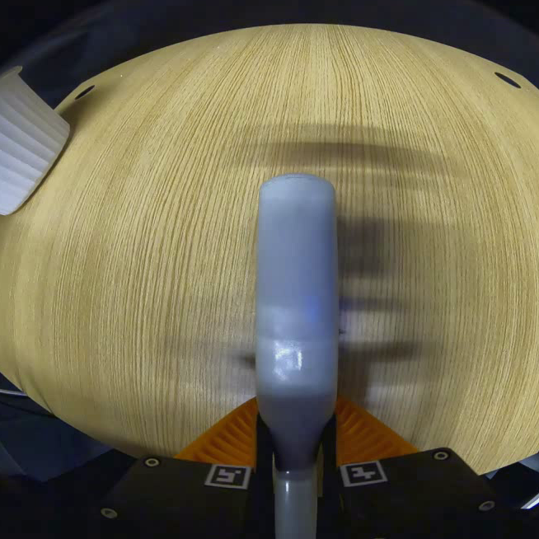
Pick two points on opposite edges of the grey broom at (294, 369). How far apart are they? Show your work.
True size ≈ 3.3 cm
Edge pixels: (255, 369), (337, 370)
Apparent size = √((337 - 255)² + (370 - 369)²) = 82 px
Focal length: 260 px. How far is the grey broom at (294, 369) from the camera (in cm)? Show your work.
Depth = focal length · true size / apparent size = 260 · 3.3 / 82 = 10.5 cm
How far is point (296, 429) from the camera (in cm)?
9.8
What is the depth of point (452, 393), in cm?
13.0
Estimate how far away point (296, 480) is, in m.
0.103
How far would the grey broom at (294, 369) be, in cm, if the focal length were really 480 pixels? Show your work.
Depth = focal length · true size / apparent size = 480 · 3.3 / 82 = 19.3 cm
